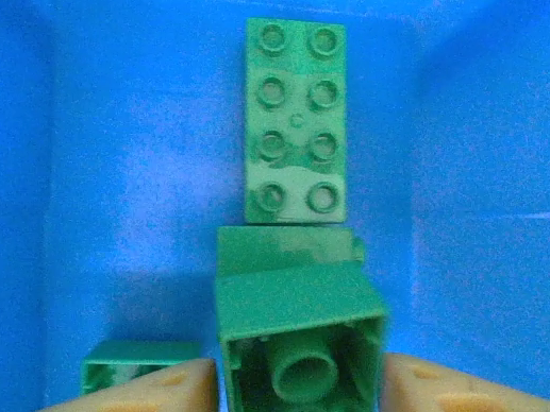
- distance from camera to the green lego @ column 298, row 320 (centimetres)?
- 7.4 cm
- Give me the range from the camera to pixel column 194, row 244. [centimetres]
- 14.3 cm
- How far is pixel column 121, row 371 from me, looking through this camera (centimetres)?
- 12.3 cm
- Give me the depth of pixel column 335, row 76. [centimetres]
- 13.0 cm
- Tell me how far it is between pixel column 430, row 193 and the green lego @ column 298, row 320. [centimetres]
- 9.3 cm
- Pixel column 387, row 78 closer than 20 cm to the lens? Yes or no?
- yes
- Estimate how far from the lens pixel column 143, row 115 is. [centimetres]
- 14.2 cm
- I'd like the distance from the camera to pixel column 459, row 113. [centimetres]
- 13.4 cm
